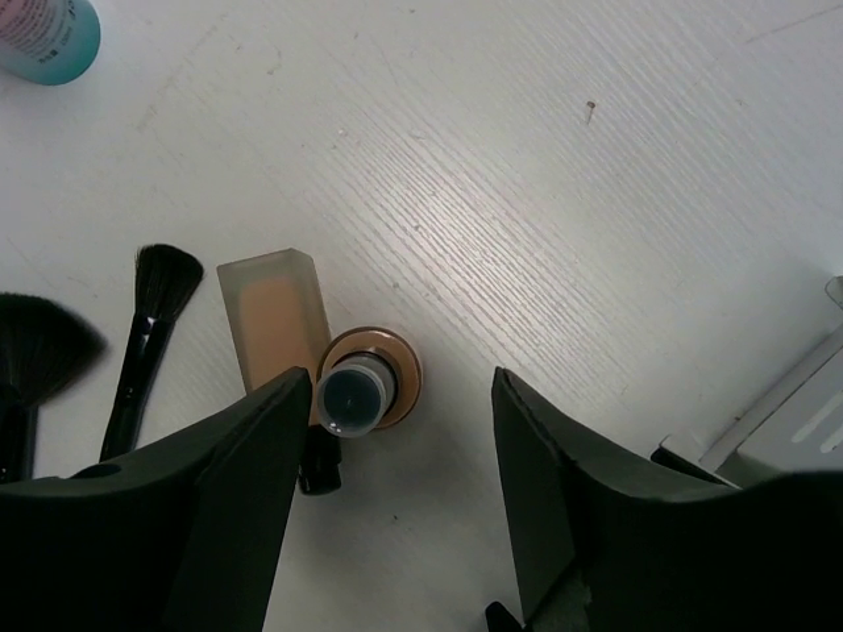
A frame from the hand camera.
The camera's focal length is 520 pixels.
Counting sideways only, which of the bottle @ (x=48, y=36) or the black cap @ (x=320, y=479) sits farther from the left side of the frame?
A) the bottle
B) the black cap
B
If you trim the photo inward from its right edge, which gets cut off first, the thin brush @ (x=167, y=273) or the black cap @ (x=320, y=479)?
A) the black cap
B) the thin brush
A
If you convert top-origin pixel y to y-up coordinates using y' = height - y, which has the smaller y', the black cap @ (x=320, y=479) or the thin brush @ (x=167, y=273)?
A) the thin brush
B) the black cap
B
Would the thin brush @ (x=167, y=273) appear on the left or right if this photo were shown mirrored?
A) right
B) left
A
